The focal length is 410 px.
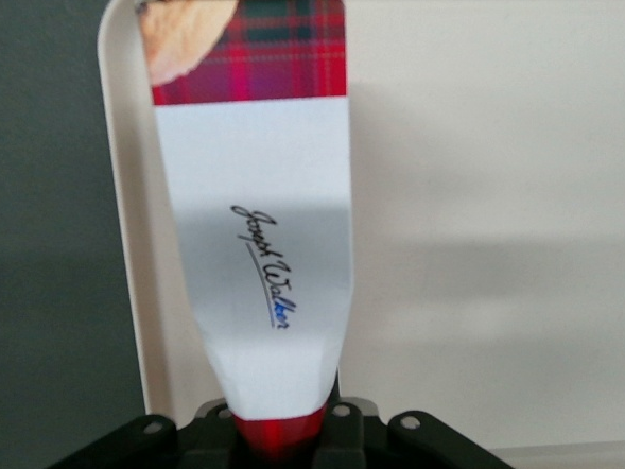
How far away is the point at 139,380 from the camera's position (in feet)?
0.746

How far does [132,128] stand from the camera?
20.2 cm

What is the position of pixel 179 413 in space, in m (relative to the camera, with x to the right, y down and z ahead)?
(-0.075, 0.102, 0.232)

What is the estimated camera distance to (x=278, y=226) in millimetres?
96

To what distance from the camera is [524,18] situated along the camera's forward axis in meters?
0.200

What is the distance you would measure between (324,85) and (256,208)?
0.030m

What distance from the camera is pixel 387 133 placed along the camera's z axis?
20.8cm

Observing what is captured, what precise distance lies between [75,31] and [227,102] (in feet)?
0.511

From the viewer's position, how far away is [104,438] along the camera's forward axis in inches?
4.13

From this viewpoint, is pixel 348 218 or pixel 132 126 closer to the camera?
pixel 348 218

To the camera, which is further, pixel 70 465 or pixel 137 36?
pixel 137 36

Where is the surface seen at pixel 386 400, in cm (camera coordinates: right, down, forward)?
(4.4, 9.7, 23.8)

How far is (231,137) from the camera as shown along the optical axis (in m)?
0.088

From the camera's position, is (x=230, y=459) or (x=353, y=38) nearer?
(x=230, y=459)

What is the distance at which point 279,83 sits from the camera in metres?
0.085

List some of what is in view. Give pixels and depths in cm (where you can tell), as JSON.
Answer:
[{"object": "tray", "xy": [508, 194]}, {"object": "box", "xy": [255, 237], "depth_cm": 9.6}]

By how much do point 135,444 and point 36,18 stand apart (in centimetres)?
19.3

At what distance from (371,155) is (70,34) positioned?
152 mm
